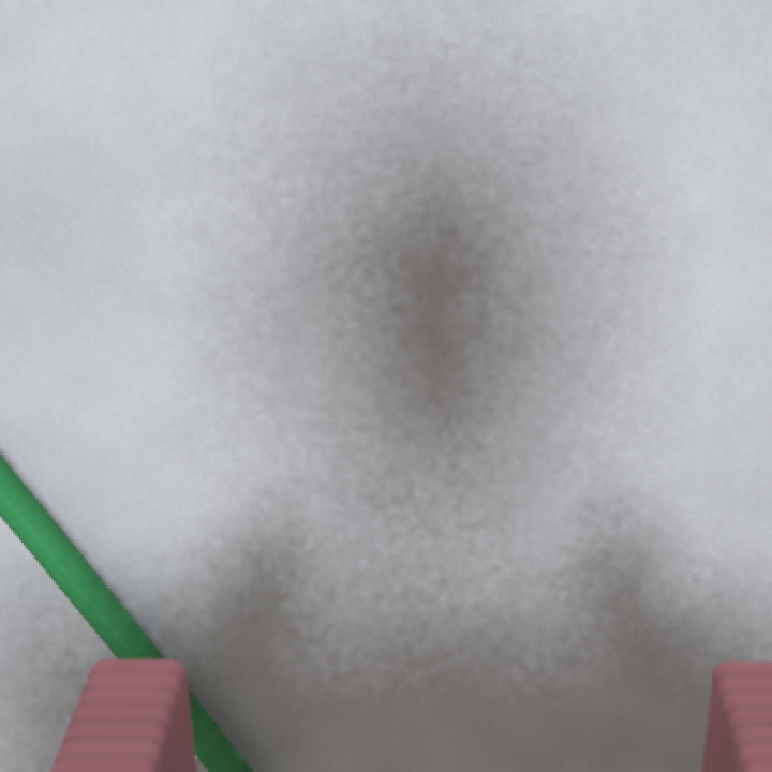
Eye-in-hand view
Is the gripper lined up with the point at (13,101) to within 50 mm?
Answer:
No.
I need to line up with the point at (672,502). How far sideways? (in millimetres)
Answer:
Right 39 mm.
Along the approach direction, how far is the point at (672,502) past the fingertips? (in millimetres)
Answer:
106 mm.
